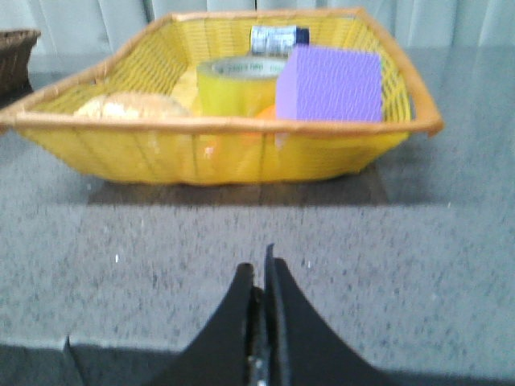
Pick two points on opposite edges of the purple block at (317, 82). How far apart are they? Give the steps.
Actual span ≈ 7.5 cm
Edge pixels: (277, 81), (381, 84)
Span in pixels = √((381 - 277)² + (84 - 81)²) = 104 px
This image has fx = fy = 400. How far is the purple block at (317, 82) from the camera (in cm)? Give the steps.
Depth = focal length × actual span / span in pixels = 400 × 7.5 / 104 = 28.8 cm
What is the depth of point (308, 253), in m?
0.235
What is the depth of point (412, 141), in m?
0.363
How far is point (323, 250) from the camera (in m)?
0.237
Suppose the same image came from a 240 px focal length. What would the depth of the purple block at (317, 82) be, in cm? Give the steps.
Depth = focal length × actual span / span in pixels = 240 × 7.5 / 104 = 17.3 cm
